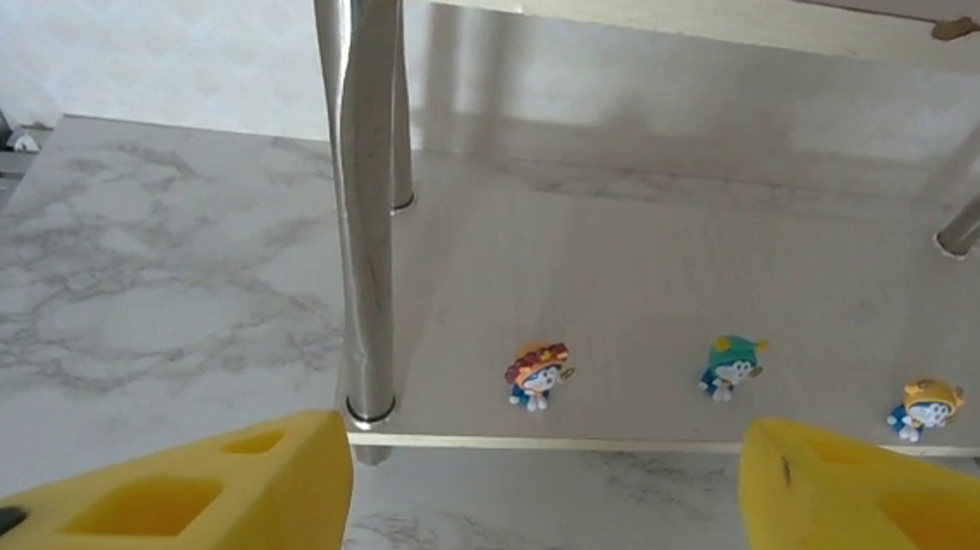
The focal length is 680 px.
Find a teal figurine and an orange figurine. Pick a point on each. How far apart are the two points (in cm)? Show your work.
Teal figurine: at (734, 366), depth ≈ 40.4 cm
Orange figurine: at (927, 407), depth ≈ 41.3 cm
Gap in the image plane ≈ 12.6 cm
Depth gap = 41.3 - 40.4 = 0.9 cm
Straight-line distance = sqrt(gap in the image plane^2 + depth gap^2) = sqrt(12.6^2 + 0.9^2) = 12.6 cm
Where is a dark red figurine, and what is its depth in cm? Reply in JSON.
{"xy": [540, 375], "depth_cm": 37.4}
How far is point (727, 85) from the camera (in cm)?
57.8
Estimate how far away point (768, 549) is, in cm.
8.4
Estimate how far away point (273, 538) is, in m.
0.07
